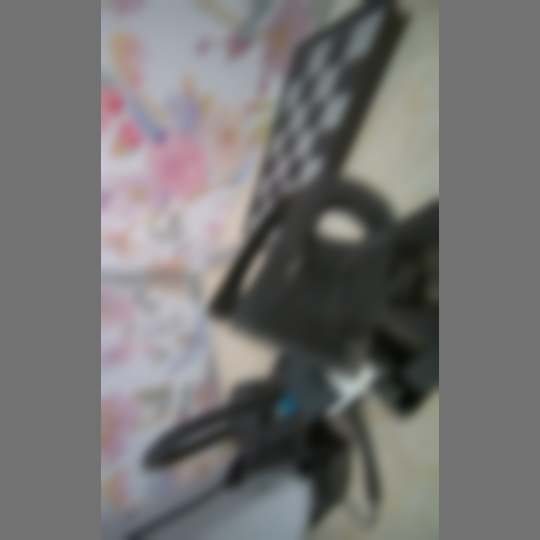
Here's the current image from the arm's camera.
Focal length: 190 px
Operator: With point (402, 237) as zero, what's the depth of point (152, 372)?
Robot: around 518 mm
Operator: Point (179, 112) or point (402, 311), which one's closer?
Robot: point (402, 311)
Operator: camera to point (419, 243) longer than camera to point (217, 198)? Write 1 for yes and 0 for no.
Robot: 0
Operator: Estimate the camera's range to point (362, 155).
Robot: around 254 mm
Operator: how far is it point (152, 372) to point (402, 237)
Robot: around 703 mm
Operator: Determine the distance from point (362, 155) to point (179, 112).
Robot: around 342 mm
